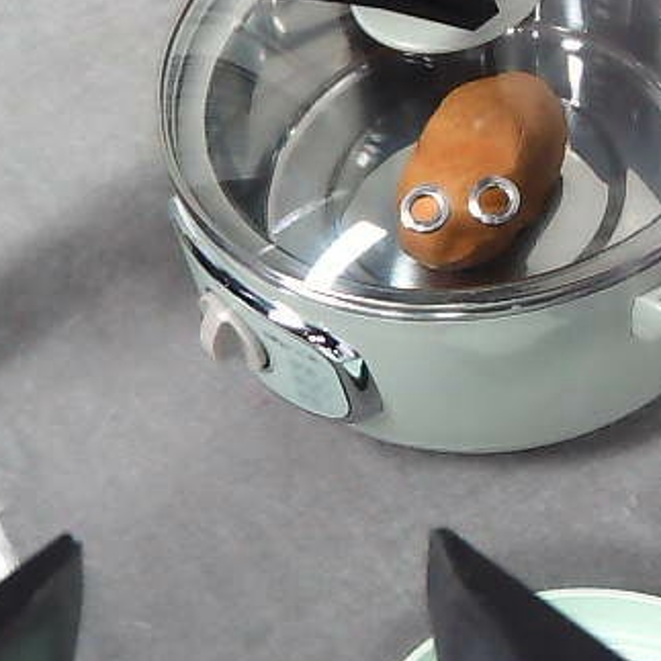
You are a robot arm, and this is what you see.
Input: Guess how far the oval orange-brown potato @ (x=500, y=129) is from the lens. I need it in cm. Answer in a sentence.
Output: The oval orange-brown potato @ (x=500, y=129) has a depth from the camera of 37.3 centimeters.
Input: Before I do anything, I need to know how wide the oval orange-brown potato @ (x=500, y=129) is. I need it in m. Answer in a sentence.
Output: Width-wise, the oval orange-brown potato @ (x=500, y=129) comes in at 0.060 meters.
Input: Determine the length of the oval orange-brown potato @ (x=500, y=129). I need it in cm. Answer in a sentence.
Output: A ruler laid along the oval orange-brown potato @ (x=500, y=129) would read about 9.0 centimeters.
